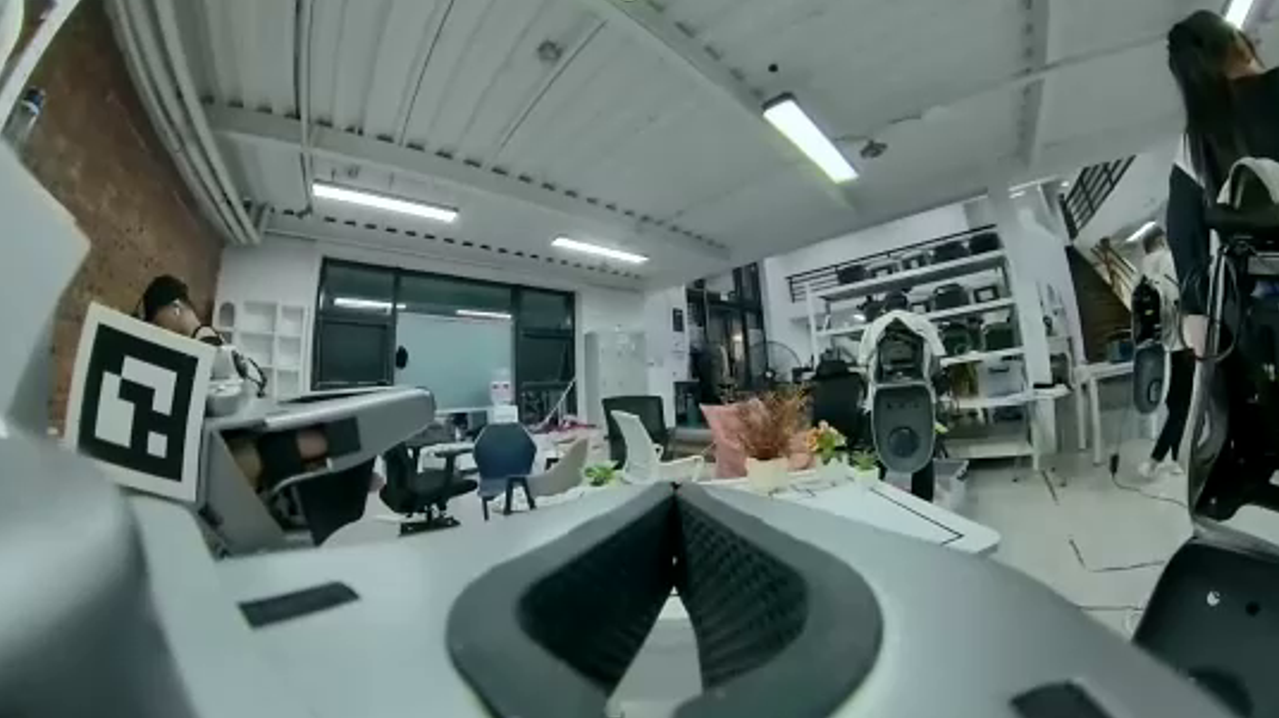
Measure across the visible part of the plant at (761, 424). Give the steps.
Actual size: about 15.5 cm
Opposite edges: (738, 424), (802, 424)
Size in the image = 802 - 738 = 64 px
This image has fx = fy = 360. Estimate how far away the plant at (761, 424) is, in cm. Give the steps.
Depth = focal length * actual size / size in the image = 360 * 15.5 / 64 = 87.2 cm
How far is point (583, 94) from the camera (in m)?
2.043
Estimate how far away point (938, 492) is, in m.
1.905
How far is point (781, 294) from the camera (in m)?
5.865
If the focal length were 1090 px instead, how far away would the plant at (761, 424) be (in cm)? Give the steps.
Depth = focal length * actual size / size in the image = 1090 * 15.5 / 64 = 264.0 cm
